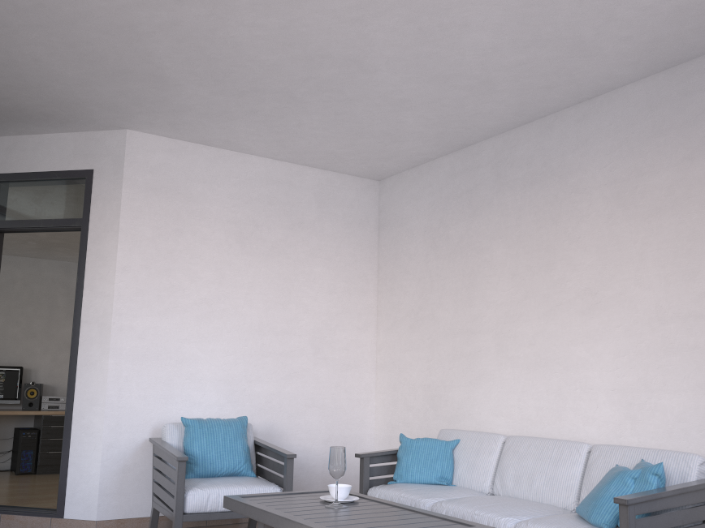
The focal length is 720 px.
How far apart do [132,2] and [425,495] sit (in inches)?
127

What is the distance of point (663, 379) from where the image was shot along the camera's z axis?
3.97m

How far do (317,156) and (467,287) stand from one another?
1.64 m

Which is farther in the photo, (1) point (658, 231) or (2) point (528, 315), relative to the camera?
(2) point (528, 315)

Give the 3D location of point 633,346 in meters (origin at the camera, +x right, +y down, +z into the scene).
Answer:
(1.62, 0.48, 4.16)

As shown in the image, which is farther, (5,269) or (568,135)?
(5,269)

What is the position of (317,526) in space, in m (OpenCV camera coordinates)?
(-0.14, 1.09, 2.98)

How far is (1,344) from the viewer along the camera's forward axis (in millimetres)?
9075

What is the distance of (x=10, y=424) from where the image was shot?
9.02 metres

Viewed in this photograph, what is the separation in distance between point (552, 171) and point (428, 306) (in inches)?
60.4

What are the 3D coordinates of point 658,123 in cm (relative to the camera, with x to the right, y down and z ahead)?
(177, -81, 418)

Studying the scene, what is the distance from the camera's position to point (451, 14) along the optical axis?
361 centimetres

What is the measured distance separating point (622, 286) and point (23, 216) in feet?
14.1

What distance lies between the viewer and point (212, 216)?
5.64 meters

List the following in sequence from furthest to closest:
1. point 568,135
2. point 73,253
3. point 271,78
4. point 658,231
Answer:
point 73,253
point 568,135
point 271,78
point 658,231

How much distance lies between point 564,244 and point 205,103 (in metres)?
2.54

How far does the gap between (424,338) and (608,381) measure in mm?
1773

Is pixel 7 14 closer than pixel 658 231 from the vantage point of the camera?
Yes

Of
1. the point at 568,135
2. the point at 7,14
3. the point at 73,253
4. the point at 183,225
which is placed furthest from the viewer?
the point at 73,253

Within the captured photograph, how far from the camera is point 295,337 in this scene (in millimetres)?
5903

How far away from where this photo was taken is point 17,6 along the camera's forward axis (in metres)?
3.62

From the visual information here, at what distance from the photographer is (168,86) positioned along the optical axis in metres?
4.56

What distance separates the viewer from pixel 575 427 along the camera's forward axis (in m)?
4.44
